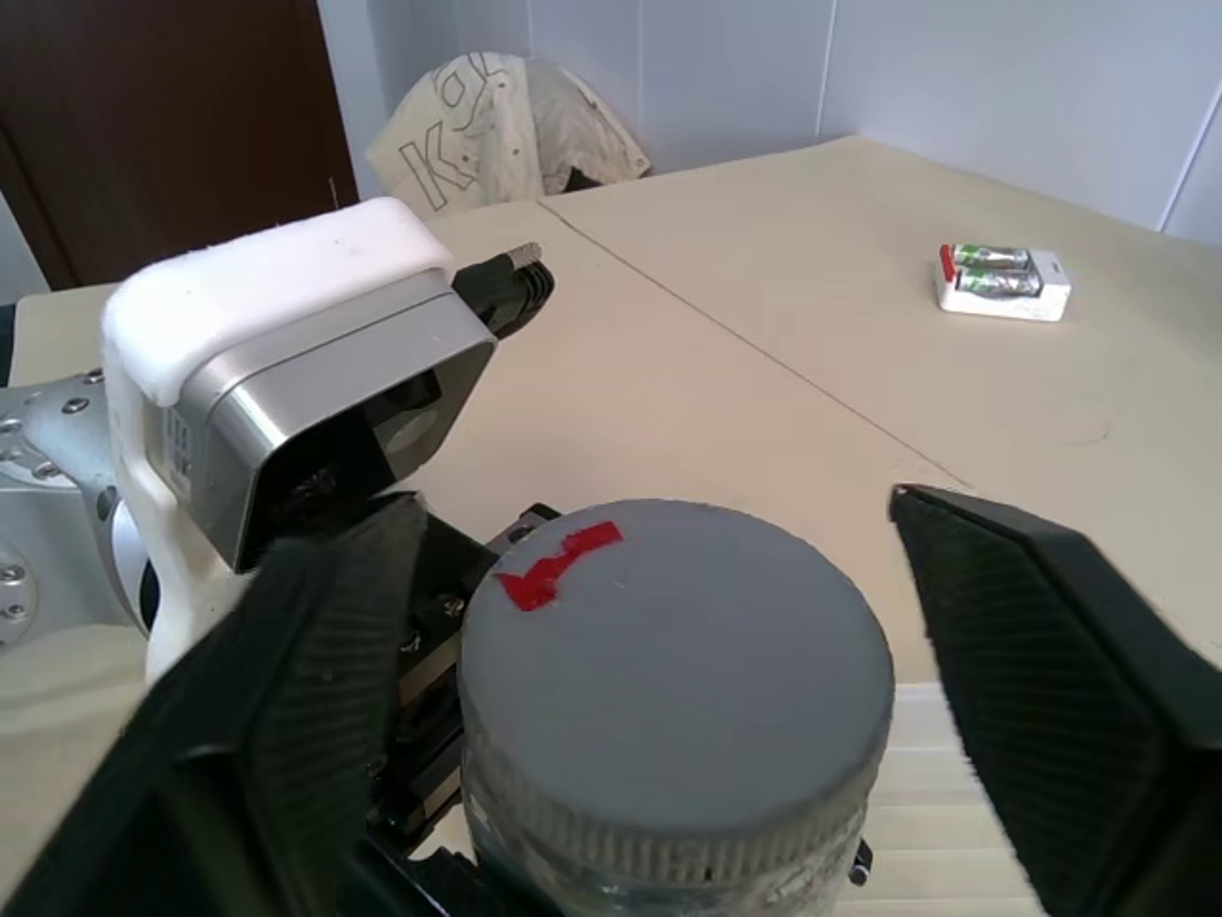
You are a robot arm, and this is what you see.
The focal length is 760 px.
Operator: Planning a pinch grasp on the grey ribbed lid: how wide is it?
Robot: around 0.046 m
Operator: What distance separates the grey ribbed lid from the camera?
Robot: around 0.073 m
